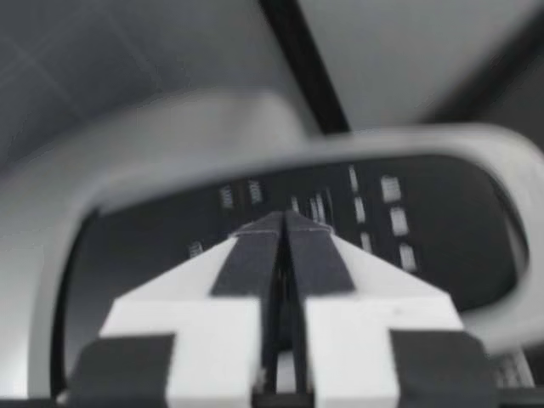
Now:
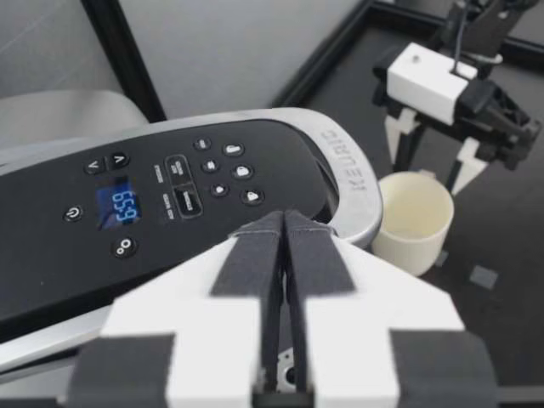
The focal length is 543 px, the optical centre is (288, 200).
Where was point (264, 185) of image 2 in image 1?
[424, 238]
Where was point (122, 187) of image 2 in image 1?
hidden
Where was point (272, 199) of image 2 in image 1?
[432, 262]
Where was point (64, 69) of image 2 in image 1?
[233, 59]
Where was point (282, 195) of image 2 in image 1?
[447, 257]
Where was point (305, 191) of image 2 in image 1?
[479, 255]
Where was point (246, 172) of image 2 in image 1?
[402, 219]
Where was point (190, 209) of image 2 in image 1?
hidden
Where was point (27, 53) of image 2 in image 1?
[195, 46]
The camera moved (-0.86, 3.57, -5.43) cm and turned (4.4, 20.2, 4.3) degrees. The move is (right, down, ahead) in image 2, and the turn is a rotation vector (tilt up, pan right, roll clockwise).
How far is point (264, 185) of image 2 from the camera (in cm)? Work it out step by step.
In image 1: (424, 238)
Lens distortion: small
Corrected for the turn = (424, 238) rotated by (-4.4, -20.2, -4.3) degrees = (234, 276)
Shift in y = 276 - 185 = 91 px
Pixels from centre = 276 - 200 = 76 px
Depth = (focal length · move down - pixels from centre · move ahead) / shift = (543 · 3.57 - 76 · (-5.43)) / 91 = (1938.51 - (-412.68)) / 91 = 2351.19 / 91 = 25.8 cm
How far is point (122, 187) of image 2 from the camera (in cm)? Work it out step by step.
In image 1: hidden, so can't triangulate
Depth ≈ 24.8 cm
